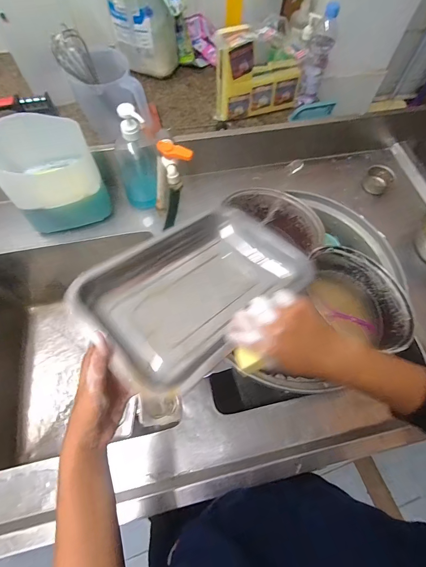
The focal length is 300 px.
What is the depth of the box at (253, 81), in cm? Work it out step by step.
Edge pixels: (244, 24), (244, 119)
Physical size ≈ 26.2 cm
Size in pixels = 119 − 24 = 95 px
Depth = focal length × physical size / size in pixels = 300 × 26.2 / 95 = 82.7 cm
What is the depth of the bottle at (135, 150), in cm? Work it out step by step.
Edge pixels: (132, 105), (139, 209)
Physical size ≈ 23.4 cm
Size in pixels = √((139 − 132)² + (209 − 105)²) = 104 px
Depth = focal length × physical size / size in pixels = 300 × 23.4 / 104 = 67.5 cm
